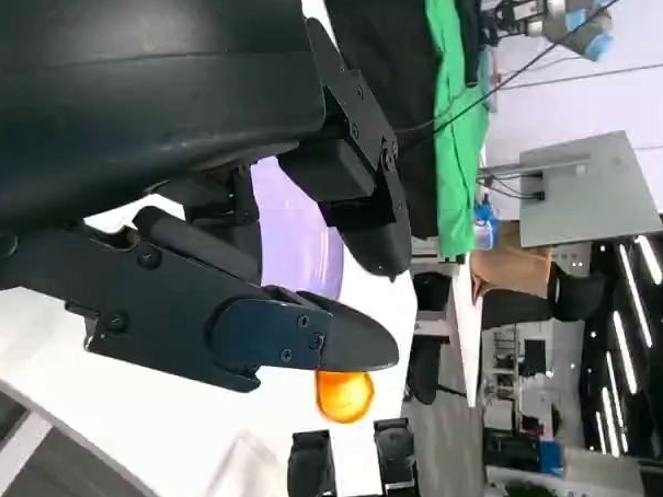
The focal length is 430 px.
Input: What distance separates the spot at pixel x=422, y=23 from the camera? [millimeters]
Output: 722 mm.
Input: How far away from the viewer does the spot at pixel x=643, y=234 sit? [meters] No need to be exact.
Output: 1.16 m.
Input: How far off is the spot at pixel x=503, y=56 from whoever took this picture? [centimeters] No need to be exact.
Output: 197 cm.
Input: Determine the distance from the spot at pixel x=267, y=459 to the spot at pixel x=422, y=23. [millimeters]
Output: 697 mm.
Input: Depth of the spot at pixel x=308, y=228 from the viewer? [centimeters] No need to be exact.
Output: 45 cm.
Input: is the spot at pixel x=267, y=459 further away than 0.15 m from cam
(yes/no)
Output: Yes.
